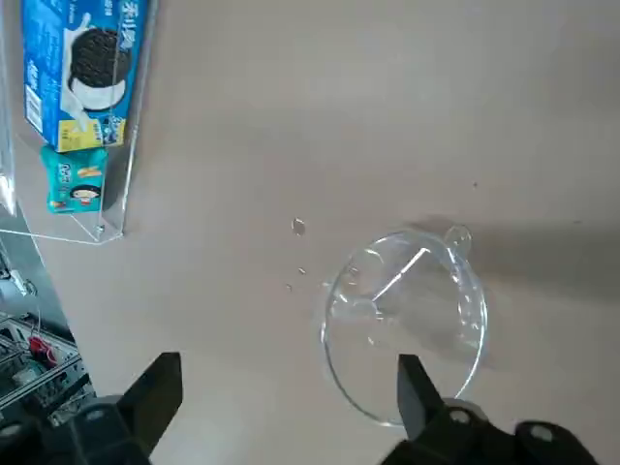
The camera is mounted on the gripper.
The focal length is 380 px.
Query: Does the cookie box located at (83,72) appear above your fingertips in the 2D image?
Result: Yes
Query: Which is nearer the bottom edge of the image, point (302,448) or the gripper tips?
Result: Point (302,448)
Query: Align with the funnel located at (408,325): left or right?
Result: Right
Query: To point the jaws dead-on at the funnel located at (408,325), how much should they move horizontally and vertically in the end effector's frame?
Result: 3.2 inches right, 1.3 inches down
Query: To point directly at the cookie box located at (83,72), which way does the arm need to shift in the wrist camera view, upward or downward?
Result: Up
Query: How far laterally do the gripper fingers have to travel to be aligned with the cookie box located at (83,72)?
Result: 7.1 inches left
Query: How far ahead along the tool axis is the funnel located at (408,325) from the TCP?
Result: 5.1 inches
